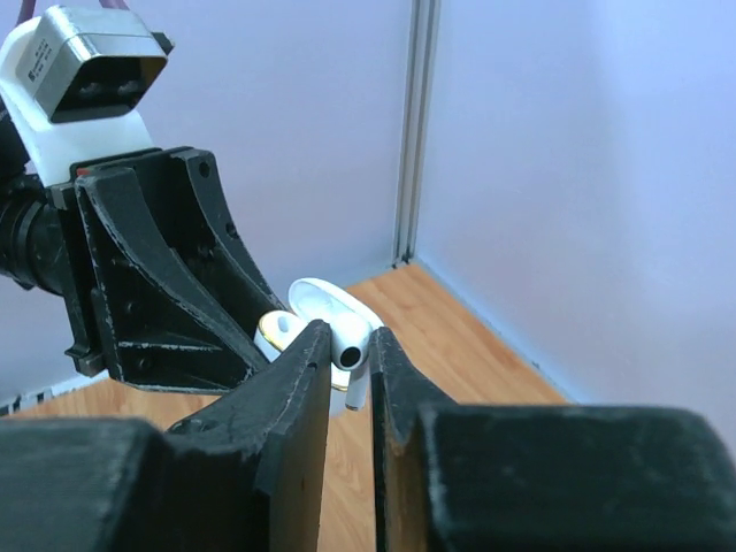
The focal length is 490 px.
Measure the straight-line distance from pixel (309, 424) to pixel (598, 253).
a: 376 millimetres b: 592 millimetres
b: 592 millimetres
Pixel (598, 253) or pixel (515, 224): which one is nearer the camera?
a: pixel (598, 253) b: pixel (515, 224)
a: pixel (598, 253)
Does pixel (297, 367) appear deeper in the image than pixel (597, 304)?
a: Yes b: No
b: No
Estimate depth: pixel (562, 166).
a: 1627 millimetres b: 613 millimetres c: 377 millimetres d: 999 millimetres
b: 613 millimetres
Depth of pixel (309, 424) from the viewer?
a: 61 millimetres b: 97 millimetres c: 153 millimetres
b: 97 millimetres
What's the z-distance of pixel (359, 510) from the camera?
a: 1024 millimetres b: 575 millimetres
b: 575 millimetres
